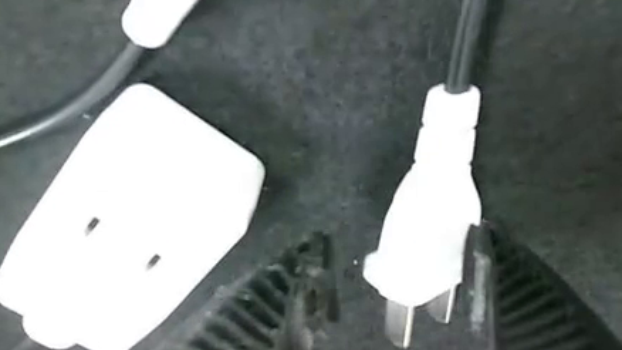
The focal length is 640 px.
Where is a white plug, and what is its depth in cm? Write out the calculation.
Position in the image: (155, 192)
Opposite edges: (52, 185), (196, 283)
Apparent size = sqrt((196 - 52)**2 + (283 - 185)**2) = 174 px
Actual size ~ 2.9 cm
Depth = focal length * actual size / apparent size = 640 * 2.9 / 174 = 10.7 cm
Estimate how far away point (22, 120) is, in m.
0.12
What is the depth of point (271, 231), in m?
0.13
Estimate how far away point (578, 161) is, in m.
0.12
